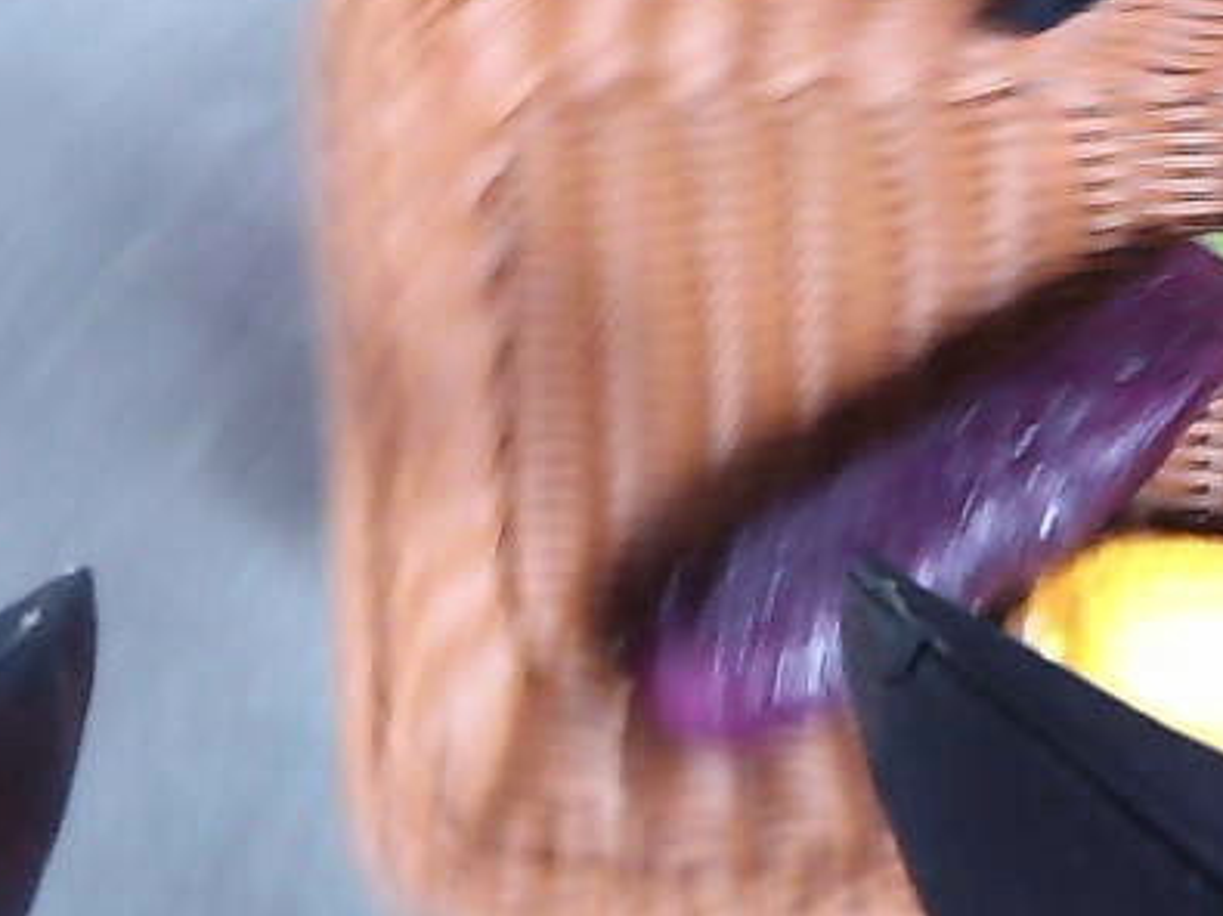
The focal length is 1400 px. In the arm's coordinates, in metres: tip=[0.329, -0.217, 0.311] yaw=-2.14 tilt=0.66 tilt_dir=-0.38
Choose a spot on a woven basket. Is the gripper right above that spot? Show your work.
Woven basket: at (676, 311)
Spot straight below the gripper: (620, 703)
Gap right in the picture ~ 0.022 m
Gap up in the picture ~ 0.081 m
Picture right, in the arm's axes = (cos(yaw), sin(yaw)) = (cos(-2.14), sin(-2.14)) = (-0.539, -0.842)
Picture up, in the arm's axes = (-sin(yaw), cos(yaw)) = (0.842, -0.539)
Move = gap right * picture right + gap up * picture up = 0.022 * (-0.539, -0.842) + 0.081 * (0.842, -0.539) = (0.056, -0.062) m
New position = tip + move = (0.329, -0.217) + (0.056, -0.062) = (0.385, -0.279) m
Length of the move = sqrt(0.056**2 + (-0.062)**2) = 0.084 m
Lined up (within 0.02 m)? 0.084 >= 0.02, so no
